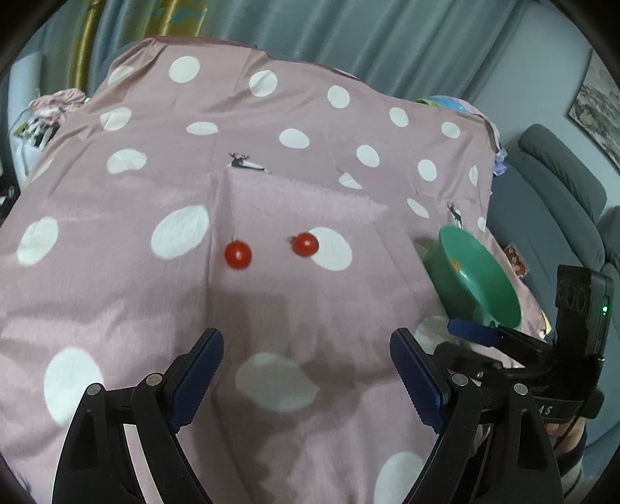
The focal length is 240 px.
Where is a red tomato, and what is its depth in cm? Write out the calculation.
Position in the image: (237, 254)
Endpoints: (238, 240), (238, 269)
Apparent size = 269 - 240 = 29 px
Actual size: about 2.9 cm
Distance from the camera = focal length * actual size / apparent size = 240 * 2.9 / 29 = 24.0 cm
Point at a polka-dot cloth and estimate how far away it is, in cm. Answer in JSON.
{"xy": [227, 142], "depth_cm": 39.1}
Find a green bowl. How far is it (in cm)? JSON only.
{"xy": [461, 293], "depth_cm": 24.7}
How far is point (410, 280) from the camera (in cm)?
29.6
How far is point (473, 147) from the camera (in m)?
0.565
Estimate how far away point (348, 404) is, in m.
0.159
